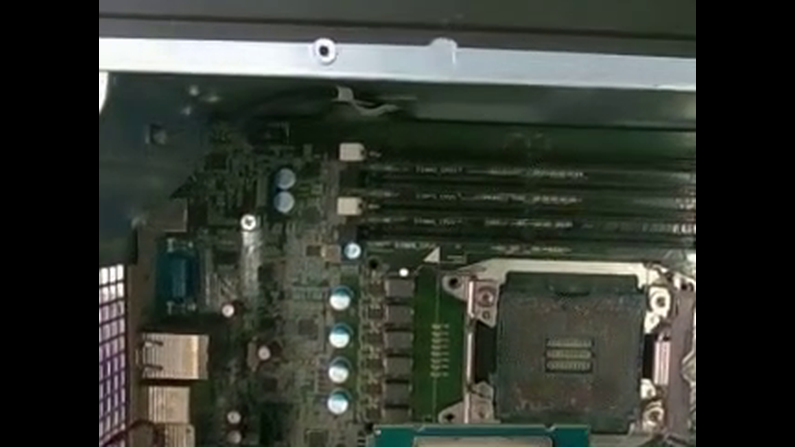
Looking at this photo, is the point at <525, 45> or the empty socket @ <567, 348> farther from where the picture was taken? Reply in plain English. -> The empty socket @ <567, 348> is further away.
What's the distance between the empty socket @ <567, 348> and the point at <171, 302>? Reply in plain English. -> ~0.158 m
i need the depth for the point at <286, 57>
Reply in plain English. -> Close to 0.143 m.
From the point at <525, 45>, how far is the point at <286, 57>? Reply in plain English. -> Estimated: 0.046 m.
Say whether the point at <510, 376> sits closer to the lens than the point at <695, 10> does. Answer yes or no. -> No
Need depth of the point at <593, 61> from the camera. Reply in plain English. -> Looks like 0.141 m.
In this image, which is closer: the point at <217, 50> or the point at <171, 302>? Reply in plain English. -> The point at <217, 50>, it seems.
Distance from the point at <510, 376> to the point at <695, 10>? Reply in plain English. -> It's about 0.184 m.
